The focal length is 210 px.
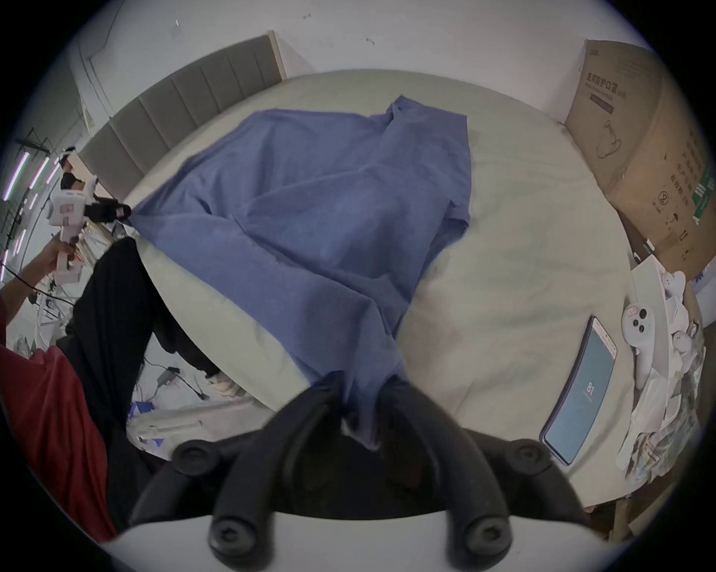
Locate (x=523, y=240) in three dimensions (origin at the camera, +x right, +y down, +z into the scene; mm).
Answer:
(189, -53, 190)

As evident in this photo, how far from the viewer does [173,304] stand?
0.687 feet

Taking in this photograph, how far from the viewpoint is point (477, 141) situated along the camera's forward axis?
0.909ft

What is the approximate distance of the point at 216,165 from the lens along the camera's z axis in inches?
12.16

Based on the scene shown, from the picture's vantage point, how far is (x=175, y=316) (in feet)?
0.660

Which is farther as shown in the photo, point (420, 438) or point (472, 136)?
point (472, 136)

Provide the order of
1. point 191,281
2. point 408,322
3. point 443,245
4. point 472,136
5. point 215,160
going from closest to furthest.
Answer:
point 408,322
point 443,245
point 191,281
point 472,136
point 215,160

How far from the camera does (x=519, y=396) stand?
5.12 inches

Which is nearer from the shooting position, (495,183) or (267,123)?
(495,183)

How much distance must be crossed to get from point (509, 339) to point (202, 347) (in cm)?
30.3

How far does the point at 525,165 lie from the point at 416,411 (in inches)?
16.14

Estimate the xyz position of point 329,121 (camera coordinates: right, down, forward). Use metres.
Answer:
(-0.053, -0.306, 0.314)

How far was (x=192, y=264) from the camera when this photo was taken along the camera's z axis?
0.686 feet

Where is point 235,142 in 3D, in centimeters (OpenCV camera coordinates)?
(-27.1, -31.8, 34.6)

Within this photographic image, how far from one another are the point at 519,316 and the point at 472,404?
3.62 inches

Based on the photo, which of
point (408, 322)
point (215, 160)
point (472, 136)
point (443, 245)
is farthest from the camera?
point (215, 160)

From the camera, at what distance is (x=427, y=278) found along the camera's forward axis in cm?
18.3

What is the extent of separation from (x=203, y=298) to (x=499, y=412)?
31.8 cm

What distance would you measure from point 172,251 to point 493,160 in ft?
1.647

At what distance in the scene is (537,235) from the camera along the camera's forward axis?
0.191m

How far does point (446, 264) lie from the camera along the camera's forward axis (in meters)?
0.187

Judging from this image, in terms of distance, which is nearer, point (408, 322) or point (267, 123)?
point (408, 322)
